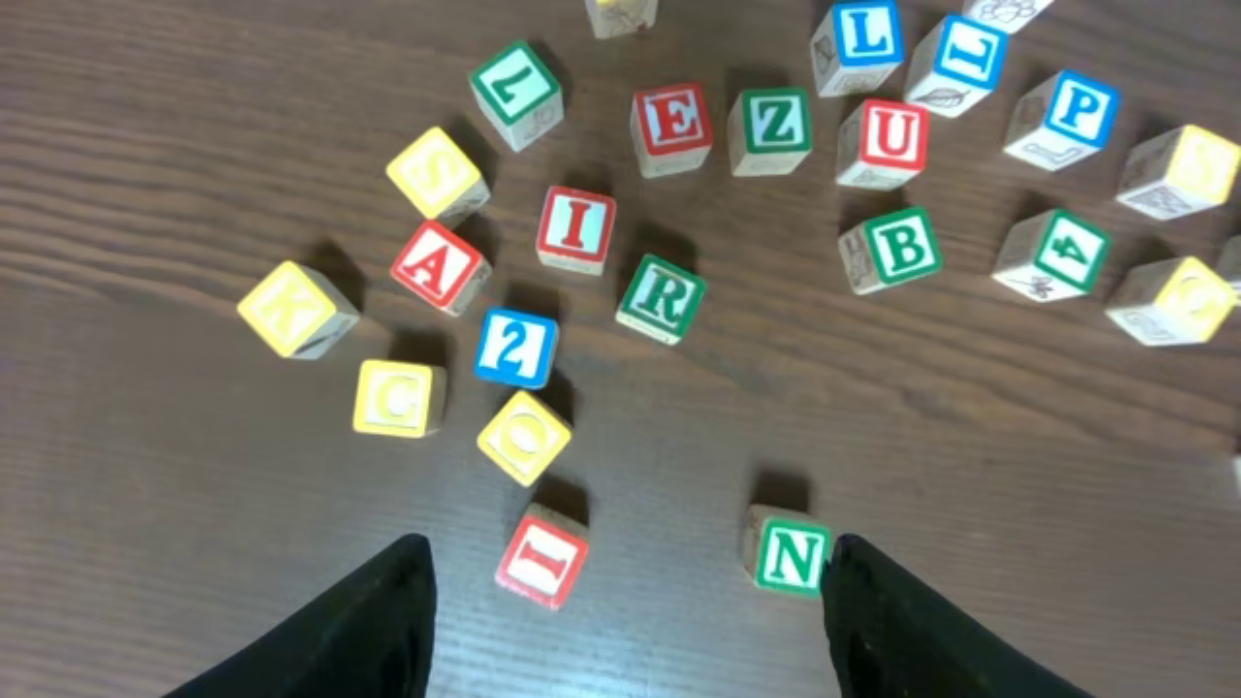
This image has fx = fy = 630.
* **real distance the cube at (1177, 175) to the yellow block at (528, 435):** 0.32 meters.
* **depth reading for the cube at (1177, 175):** 0.29 meters.
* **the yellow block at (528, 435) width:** 0.03 meters.
